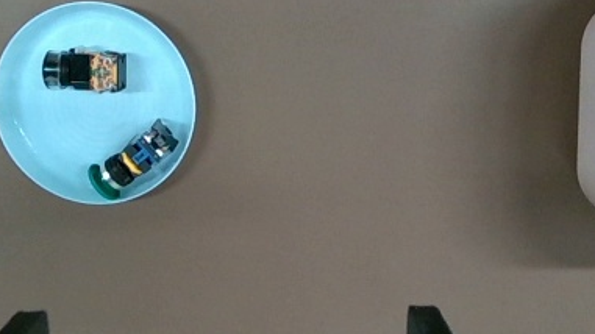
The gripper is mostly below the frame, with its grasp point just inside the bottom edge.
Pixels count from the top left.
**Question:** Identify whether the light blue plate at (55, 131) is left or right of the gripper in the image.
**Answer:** left

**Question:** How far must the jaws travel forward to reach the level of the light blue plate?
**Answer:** approximately 399 millimeters

